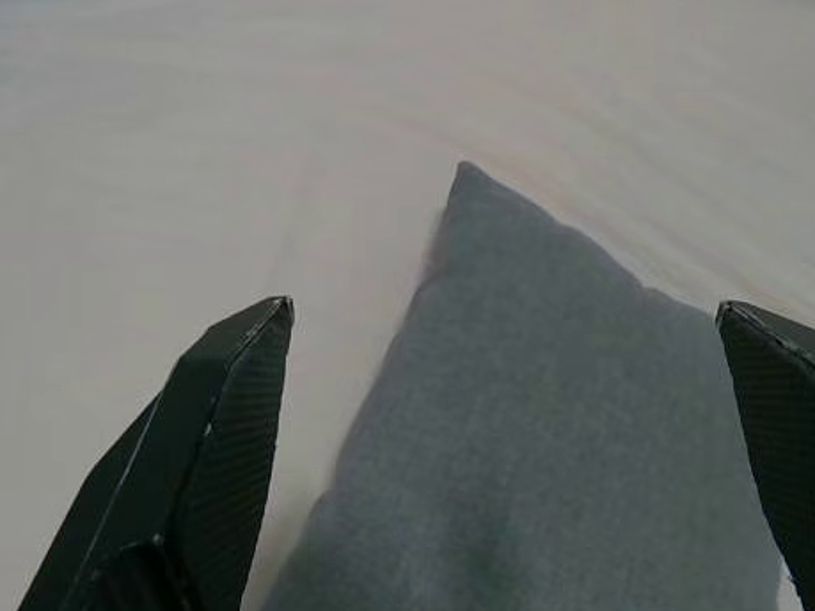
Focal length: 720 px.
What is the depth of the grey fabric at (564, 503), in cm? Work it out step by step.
Real size ≈ 19.9 cm
Opposite edges: (360, 412), (775, 598)
Size in pixels = √((775 - 360)² + (598 - 412)²) = 455 px
Distance = focal length · real size / size in pixels = 720 · 19.9 / 455 = 31.5 cm
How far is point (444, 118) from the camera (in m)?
0.621
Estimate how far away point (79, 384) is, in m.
0.417
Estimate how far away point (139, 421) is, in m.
0.079
